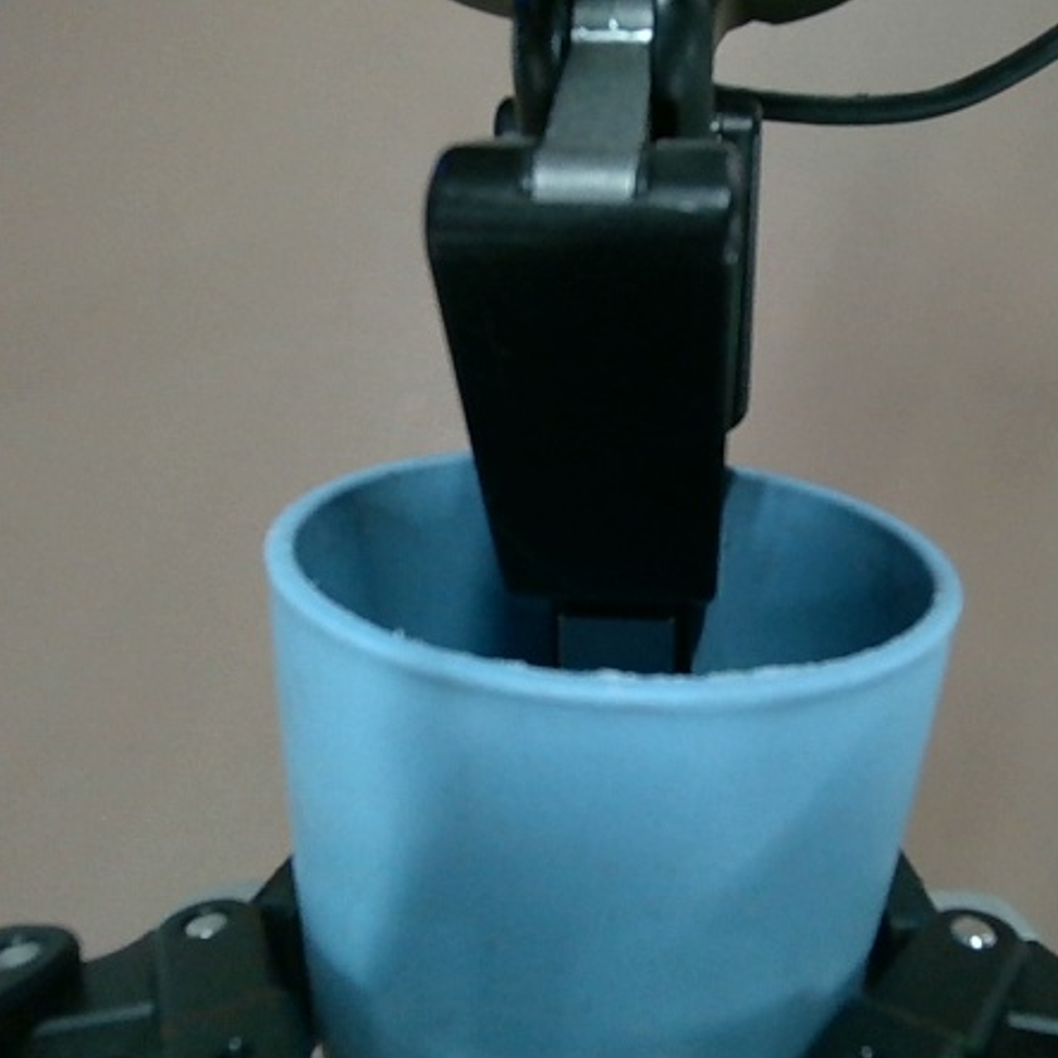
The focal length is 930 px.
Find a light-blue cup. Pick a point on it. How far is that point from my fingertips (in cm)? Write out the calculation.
Where the fingertips would meet: at (606, 854), depth ≈ 16.4 cm
Light-blue cup: at (564, 870), depth ≈ 7.7 cm
Forward = object depth - fingertip depth = 7.7 - 16.4 = -8.7 cm
Right of the fingertips ≈ 0.2 cm
Down from the fingertips ≈ -3.2 cm
Distance = sqrt(forward^2 + right^2 + down^2) = sqrt((-8.7)^2 + 0.2^2 + (-3.2)^2) = 9.3 cm
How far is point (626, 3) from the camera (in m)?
0.100
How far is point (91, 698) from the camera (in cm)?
51.5
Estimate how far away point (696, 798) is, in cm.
7.6
